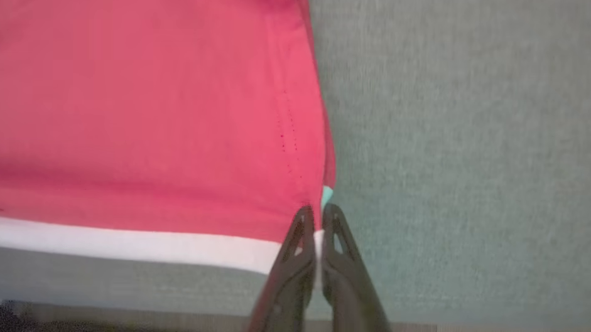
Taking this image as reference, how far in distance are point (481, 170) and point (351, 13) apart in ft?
0.351

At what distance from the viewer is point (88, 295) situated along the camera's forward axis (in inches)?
7.28

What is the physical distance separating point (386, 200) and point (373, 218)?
1.2 centimetres

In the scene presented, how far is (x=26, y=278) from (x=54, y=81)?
11.9cm

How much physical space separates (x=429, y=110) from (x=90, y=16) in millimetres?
186

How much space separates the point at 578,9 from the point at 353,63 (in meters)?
0.126

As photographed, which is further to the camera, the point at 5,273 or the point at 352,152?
the point at 5,273

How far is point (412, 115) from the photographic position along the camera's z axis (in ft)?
0.531

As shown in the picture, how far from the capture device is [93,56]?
0.555 ft

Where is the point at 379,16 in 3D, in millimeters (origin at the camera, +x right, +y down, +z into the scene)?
(45, -79, 167)

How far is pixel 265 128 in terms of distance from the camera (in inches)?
6.29

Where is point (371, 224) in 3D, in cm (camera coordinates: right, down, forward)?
(4.0, 3.1, 15.8)

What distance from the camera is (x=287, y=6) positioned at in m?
0.164

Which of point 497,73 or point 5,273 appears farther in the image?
point 5,273

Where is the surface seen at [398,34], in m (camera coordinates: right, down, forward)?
(0.054, -0.069, 0.165)

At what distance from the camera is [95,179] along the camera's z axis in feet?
0.551

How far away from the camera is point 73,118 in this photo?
16.6cm

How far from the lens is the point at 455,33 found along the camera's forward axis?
0.533 feet

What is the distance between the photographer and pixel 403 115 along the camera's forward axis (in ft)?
0.532

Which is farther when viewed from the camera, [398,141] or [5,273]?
[5,273]

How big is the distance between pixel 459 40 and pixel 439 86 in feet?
0.087
